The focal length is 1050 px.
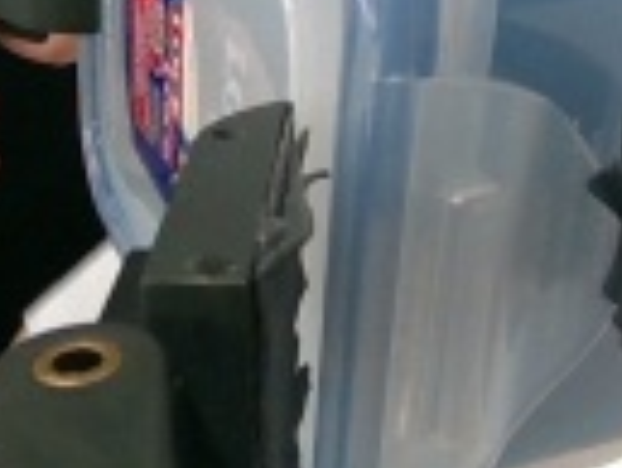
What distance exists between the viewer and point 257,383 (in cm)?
7.5

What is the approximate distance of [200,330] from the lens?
0.07 metres

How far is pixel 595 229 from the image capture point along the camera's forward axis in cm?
11.1

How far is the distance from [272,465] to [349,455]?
21mm

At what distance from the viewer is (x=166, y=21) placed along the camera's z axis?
164mm

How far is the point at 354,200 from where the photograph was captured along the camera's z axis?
0.09 meters

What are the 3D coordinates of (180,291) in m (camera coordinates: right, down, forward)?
(-0.009, 0.004, 0.072)

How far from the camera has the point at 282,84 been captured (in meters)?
0.11

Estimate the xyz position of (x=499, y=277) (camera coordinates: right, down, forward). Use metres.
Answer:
(0.018, 0.004, 0.101)

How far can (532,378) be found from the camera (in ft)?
0.38

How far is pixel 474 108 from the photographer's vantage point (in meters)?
0.09

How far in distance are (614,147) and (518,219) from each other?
1.7 cm

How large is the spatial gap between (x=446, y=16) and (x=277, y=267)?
27mm

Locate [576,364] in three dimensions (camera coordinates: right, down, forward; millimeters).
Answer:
(31, 15, 122)

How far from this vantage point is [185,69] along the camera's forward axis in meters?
0.16
